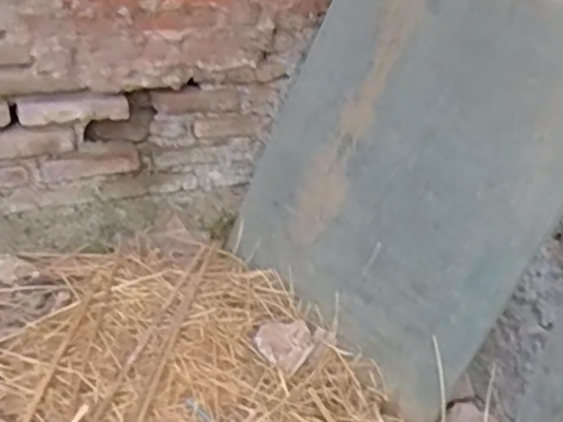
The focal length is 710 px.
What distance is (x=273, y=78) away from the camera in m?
1.593

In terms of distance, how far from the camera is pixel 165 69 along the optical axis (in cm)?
150.6

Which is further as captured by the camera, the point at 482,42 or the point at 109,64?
the point at 109,64

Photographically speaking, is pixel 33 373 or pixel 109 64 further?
pixel 109 64

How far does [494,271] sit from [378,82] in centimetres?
44.5

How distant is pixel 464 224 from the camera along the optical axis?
3.756 ft

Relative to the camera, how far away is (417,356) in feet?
3.962

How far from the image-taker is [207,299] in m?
1.421

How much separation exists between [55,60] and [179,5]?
0.269m

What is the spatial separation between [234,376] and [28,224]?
57.9 centimetres

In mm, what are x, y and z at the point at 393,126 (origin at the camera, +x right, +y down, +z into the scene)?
(207, -156, 1299)

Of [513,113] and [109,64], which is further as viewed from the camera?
[109,64]

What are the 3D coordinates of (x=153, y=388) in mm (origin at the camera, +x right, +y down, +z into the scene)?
(-216, 300, 1210)

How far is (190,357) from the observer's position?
4.165ft

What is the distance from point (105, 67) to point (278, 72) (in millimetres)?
377

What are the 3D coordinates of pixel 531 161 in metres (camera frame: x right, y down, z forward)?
(0.384, -0.077, 1.071)

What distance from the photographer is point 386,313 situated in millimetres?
1260

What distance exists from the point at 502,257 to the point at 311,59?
2.037ft

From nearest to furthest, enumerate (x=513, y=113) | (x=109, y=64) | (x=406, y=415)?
(x=513, y=113), (x=406, y=415), (x=109, y=64)

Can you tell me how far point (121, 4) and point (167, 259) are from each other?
535mm

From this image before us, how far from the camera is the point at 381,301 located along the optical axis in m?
1.271

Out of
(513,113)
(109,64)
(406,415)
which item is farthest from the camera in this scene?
(109,64)

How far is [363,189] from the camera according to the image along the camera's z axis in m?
1.348
